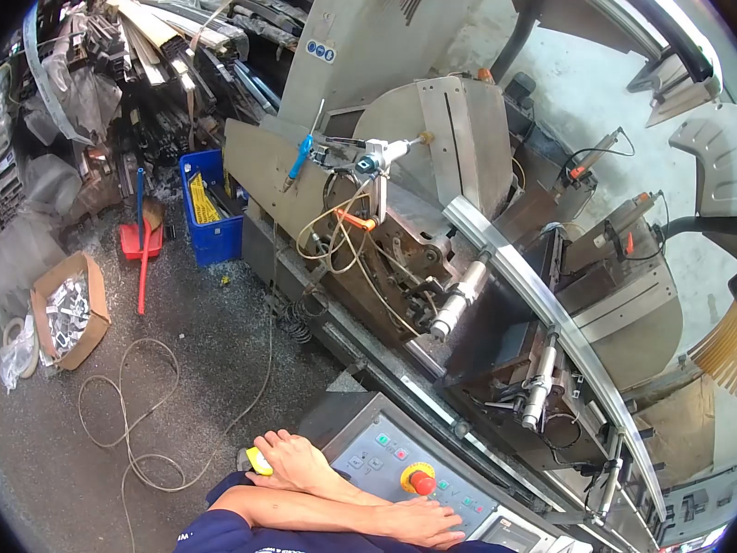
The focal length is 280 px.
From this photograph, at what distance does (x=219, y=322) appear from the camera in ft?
4.53

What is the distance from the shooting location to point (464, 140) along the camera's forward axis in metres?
0.66

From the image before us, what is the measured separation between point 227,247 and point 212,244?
99 mm

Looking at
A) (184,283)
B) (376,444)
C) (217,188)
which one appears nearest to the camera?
(376,444)

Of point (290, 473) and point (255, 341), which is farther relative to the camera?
point (255, 341)

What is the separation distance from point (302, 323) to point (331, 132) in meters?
0.80

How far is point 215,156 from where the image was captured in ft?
5.17

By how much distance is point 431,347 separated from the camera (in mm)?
1275

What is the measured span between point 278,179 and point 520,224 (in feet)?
2.46

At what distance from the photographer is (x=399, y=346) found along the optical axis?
39.59 inches

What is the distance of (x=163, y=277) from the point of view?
1352mm

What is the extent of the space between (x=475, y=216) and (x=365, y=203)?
31.0 centimetres

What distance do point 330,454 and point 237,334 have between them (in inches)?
46.62

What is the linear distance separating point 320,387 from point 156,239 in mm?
1353

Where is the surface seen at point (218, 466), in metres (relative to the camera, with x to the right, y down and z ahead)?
(-0.720, 0.901, 0.983)

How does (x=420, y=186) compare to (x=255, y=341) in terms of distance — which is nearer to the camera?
(x=420, y=186)

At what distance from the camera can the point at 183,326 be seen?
1.27 meters

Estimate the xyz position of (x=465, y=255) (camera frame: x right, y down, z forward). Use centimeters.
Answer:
(24.7, -5.3, 68.9)

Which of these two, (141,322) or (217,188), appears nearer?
(141,322)

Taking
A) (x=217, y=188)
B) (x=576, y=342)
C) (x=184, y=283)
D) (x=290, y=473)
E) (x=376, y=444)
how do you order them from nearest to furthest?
(x=290, y=473), (x=376, y=444), (x=576, y=342), (x=184, y=283), (x=217, y=188)

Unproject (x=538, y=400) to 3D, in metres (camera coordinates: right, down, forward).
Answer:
(0.374, 0.269, 0.494)

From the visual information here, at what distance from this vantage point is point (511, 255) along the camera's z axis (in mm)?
713

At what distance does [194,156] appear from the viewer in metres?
1.45
